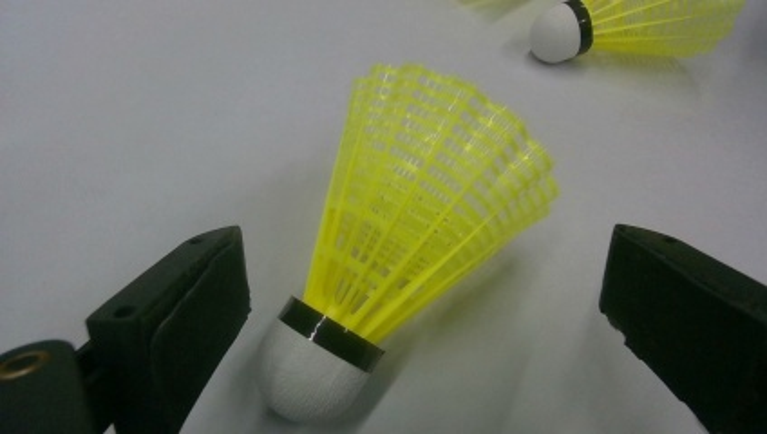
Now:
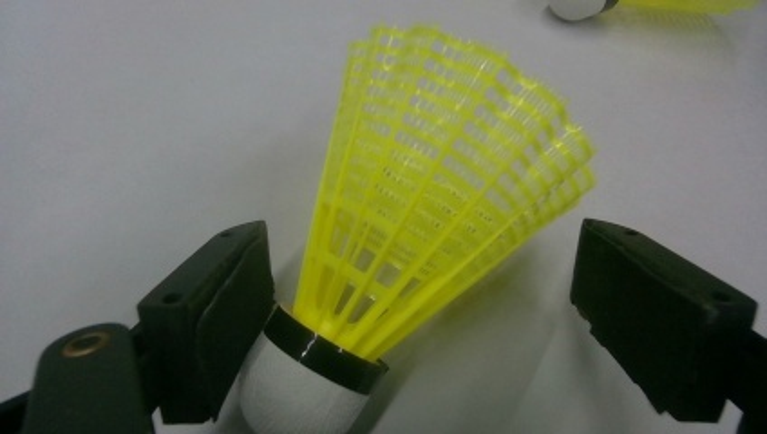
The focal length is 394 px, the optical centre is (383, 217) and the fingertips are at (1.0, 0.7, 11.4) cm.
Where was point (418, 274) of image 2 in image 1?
[408, 265]
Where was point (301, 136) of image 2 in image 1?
[311, 162]
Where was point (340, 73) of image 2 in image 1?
[346, 107]
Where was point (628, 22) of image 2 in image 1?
[603, 64]
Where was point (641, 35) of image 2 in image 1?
[614, 75]
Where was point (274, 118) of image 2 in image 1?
[287, 147]
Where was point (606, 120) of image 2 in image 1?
[584, 147]
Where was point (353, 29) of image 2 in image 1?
[358, 70]
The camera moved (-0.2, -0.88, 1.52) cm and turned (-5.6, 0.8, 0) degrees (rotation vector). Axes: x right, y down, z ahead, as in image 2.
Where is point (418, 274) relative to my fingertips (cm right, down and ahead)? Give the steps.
Match in image 1: (408, 265)
Lens distortion: small
Without the rotation = (408, 265) rotated by (5.6, -0.8, 0) degrees = (402, 226)
Disparity in y = 226 - 274 = -48 px
Pixels from centre = 226 - 217 = 9 px
Depth = (focal length * move down - pixels from centre * move ahead) / disparity = (394 * (-0.88) - 9 * 1.52) / (-48) = (-346.72 - 13.68) / (-48) = -360.4 / (-48) = 7.5 cm
Right of the camera = (x - centre x) * depth / focal length = (418 - 383) * 7.5 / 394 = 0.7 cm
Down from the camera = (y - centre y) * depth / focal length = (274 - 217) * 7.5 / 394 = 1.1 cm
Offset = (right, down, depth) - fingertips = (0.7, 1.1, 7.5) - (1.0, 0.7, 11.4) = (-0.3, 0.4, -3.9) cm
Would the fingertips close on that exact spot? maybe
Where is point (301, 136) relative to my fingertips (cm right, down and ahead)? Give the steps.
Match in image 1: (311, 162)
Lens distortion: small
Without the rotation = (311, 162) rotated by (5.6, -0.8, 0) degrees = (304, 122)
Disparity in y = 122 - 136 = -14 px
Pixels from centre = 122 - 217 = -95 px
Depth = (focal length * move down - pixels from centre * move ahead) / disparity = (394 * (-0.88) - (-95) * 1.52) / (-14) = (-346.72 - (-144.4)) / (-14) = -202.32 / (-14) = 14.5 cm
Right of the camera = (x - centre x) * depth / focal length = (301 - 383) * 14.5 / 394 = -3.0 cm
Down from the camera = (y - centre y) * depth / focal length = (136 - 217) * 14.5 / 394 = -3.0 cm
Offset = (right, down, depth) - fingertips = (-3.0, -3.0, 14.5) - (1.0, 0.7, 11.4) = (-4.0, -3.7, 3.1) cm
Would the fingertips close on that exact spot? no
